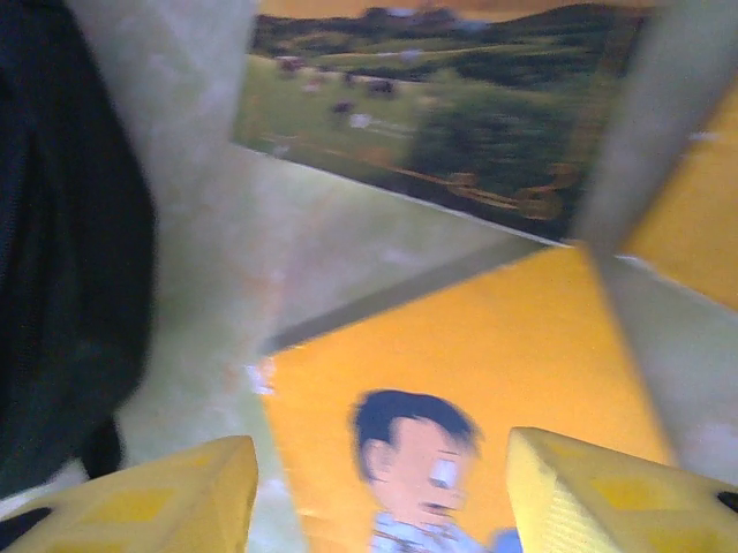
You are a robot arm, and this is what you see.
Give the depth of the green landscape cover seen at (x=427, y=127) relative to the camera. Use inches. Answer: 5.8
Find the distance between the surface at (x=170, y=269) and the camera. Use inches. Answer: 9.3
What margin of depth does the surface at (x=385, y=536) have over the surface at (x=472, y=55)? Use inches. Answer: 1.2
